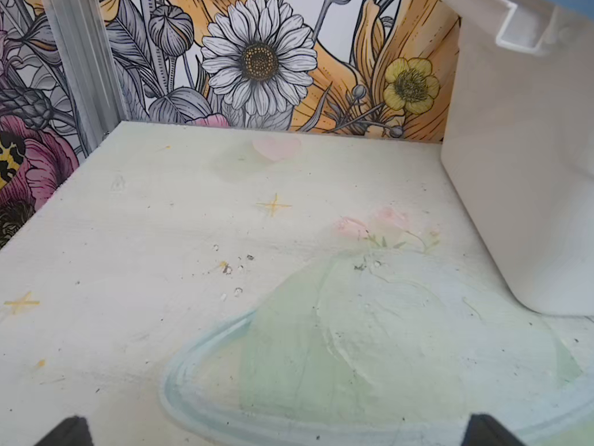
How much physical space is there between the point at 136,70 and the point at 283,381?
0.384 meters

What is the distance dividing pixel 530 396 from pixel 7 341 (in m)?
0.302

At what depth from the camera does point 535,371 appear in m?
0.223

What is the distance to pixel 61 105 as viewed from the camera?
15.36 inches

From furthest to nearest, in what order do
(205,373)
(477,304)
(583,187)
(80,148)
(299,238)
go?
(80,148) > (299,238) > (477,304) > (205,373) > (583,187)

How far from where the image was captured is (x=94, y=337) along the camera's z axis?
0.232m

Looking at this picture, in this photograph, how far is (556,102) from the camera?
0.194 metres

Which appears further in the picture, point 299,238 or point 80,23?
point 80,23

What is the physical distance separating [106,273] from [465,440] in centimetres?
24.8

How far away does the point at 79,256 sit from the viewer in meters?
0.282

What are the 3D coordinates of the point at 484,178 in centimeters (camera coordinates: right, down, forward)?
(13.2, -3.0, 28.1)

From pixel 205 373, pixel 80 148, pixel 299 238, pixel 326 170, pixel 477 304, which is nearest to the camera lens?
pixel 205 373

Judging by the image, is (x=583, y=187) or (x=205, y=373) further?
(x=205, y=373)

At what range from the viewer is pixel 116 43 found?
0.430 meters

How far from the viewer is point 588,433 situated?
200 millimetres

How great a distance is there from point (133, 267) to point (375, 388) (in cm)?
18.2

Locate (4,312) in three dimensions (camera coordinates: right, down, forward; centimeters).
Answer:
(-19.1, 5.4, 24.4)

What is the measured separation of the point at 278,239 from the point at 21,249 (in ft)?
0.643

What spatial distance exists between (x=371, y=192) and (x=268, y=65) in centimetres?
18.8

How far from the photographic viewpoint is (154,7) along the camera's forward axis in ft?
1.325

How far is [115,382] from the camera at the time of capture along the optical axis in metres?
0.212

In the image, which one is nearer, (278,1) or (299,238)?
(299,238)

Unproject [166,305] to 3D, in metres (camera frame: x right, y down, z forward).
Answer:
(-0.087, 0.051, 0.252)
